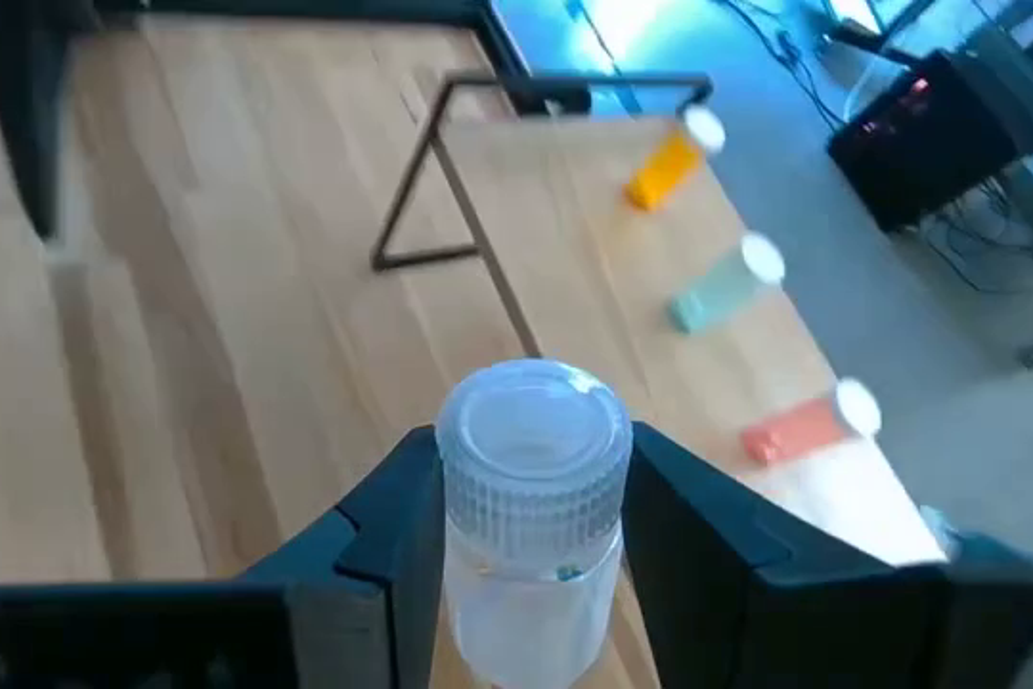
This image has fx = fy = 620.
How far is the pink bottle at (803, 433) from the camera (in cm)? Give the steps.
Actual span ≈ 6.4 cm
Endpoints: (755, 458), (873, 399)
Span in pixels = √((873 - 755)² + (458 - 399)²) = 132 px
Depth = focal length × actual span / span in pixels = 620 × 6.4 / 132 = 30.1 cm
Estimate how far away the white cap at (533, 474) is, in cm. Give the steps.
Actual span ≈ 3.5 cm
Endpoints: (533, 360), (533, 565)
Span in pixels = 565 - 360 = 205 px
Depth = focal length × actual span / span in pixels = 620 × 3.5 / 205 = 10.6 cm
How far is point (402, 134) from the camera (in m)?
0.54
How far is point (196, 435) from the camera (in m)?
0.37
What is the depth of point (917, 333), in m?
2.26
